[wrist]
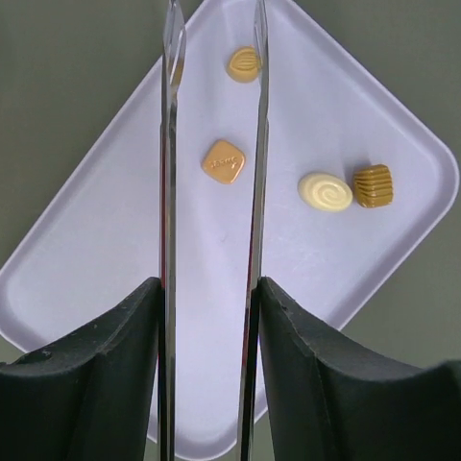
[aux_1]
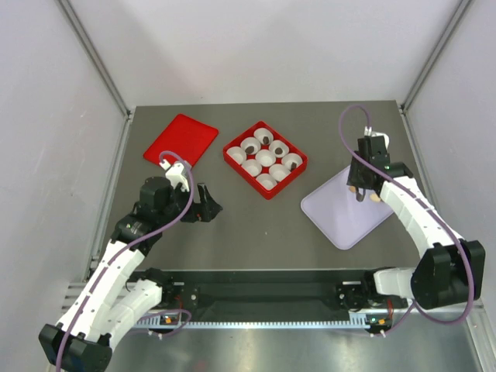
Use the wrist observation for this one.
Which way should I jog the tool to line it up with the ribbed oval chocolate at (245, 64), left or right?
right

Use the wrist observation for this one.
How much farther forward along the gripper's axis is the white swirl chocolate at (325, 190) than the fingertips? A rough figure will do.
11 centimeters

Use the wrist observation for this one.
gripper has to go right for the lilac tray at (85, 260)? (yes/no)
no

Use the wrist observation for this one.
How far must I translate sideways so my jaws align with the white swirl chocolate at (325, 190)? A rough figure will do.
8 centimeters right

